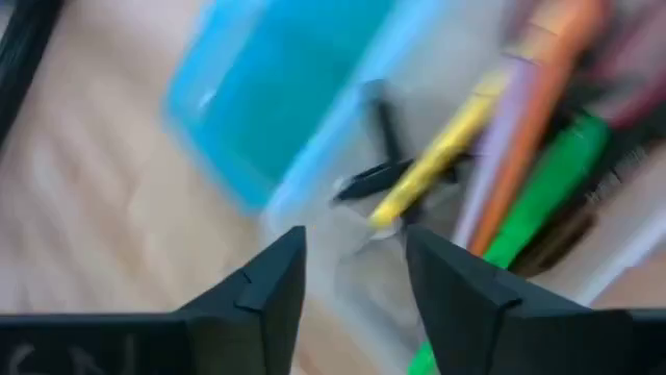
I'm wondering how far the surface at (361, 107) is from the surface at (516, 185). Roughly is fine.
4 inches

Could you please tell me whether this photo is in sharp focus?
No, the photo is quite blurry, with much of the scene softened or smeared.

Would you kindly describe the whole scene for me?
Two dark gripper jaws reach in from the bottom of the view towards a pale container holding several long, slim items in colours such as yellow, purple, orange, green and black. A bright blue container sits beside it, and both appear to rest on a light brown surface.

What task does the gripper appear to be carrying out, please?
It seems to be reaching into a container to pick up, or perhaps put down, one of the slim items there.

Is the gap between the camera and the orange pencil at (526, 151) smaller than 3 inches?
No

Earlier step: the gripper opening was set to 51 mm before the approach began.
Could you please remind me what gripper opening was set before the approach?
The gripper opening was set to 51 mm.

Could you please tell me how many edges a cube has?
Twelve edges.

